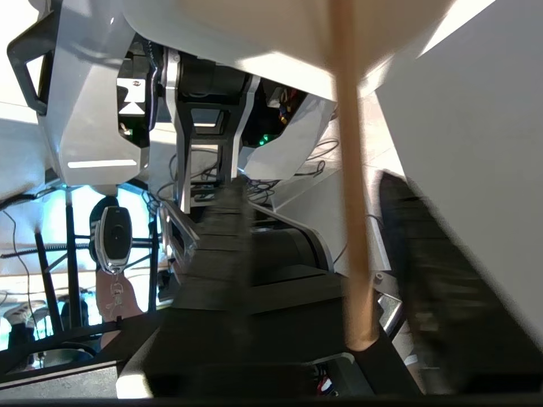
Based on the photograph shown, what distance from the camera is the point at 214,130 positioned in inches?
27.38

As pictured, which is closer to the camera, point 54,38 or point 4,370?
point 4,370

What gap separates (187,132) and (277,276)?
1.232 ft

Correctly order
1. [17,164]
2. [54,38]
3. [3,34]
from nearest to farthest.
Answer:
[54,38] → [3,34] → [17,164]

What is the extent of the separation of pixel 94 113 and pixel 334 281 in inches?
18.84

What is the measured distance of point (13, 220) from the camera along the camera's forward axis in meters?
1.438

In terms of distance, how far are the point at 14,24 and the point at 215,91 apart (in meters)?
0.437

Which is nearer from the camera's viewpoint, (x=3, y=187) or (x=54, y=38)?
(x=54, y=38)

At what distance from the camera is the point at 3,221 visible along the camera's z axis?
4.701 feet

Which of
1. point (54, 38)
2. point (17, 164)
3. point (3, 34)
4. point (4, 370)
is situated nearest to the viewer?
point (4, 370)

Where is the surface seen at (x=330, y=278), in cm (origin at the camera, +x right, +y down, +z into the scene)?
(6.4, 8.4, 40.5)

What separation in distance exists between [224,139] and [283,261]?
344 mm

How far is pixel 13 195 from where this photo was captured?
1.281 metres

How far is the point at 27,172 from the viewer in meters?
1.170

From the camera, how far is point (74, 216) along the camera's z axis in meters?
1.477

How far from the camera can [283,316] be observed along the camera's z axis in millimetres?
355

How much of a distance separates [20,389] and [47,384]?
18 mm

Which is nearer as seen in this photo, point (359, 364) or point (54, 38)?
point (359, 364)

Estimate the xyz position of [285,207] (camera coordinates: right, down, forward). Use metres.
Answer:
(0.067, 0.019, 1.781)

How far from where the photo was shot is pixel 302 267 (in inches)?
16.88

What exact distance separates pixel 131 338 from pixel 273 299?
13.5cm

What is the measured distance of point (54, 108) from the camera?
600mm

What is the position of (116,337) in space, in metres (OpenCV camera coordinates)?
(-0.133, 0.116, 0.314)
